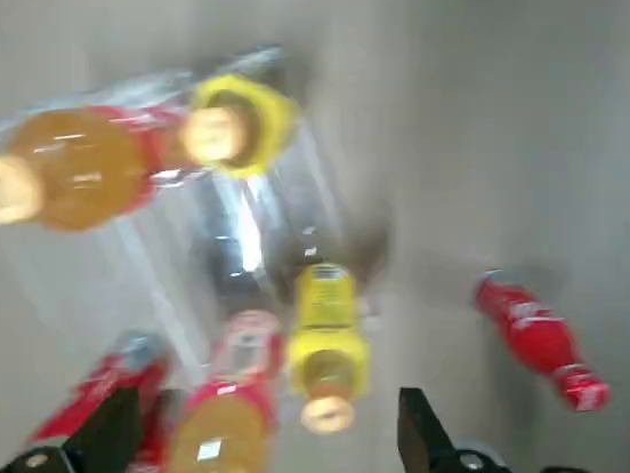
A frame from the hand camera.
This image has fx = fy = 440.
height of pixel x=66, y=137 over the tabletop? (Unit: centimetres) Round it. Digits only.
26

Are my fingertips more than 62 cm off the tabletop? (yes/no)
no

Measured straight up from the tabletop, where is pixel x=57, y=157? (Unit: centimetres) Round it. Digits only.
27

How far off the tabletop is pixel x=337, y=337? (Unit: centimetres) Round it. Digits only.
17

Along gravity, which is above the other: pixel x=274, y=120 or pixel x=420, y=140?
pixel x=274, y=120

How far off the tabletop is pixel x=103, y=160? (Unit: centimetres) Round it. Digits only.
25

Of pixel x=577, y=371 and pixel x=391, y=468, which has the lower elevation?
pixel x=391, y=468

